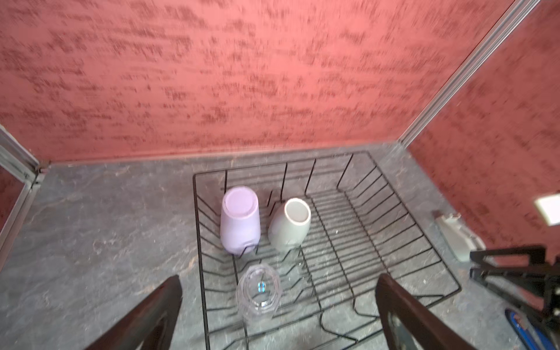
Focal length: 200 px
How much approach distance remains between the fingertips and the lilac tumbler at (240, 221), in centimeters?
Something like 19.3 cm.
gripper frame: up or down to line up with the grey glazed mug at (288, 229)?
You'd move down.
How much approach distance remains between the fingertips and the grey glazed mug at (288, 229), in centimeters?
Something like 22.3 cm.
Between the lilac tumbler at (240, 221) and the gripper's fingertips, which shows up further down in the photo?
In the photo, the gripper's fingertips appear further down.
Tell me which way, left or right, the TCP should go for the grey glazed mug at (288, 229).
Pretty sure it's right.
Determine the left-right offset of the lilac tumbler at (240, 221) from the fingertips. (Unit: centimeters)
Should be 6.2 cm left.
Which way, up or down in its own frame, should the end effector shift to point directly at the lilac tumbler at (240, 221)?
It's down in the gripper's frame.
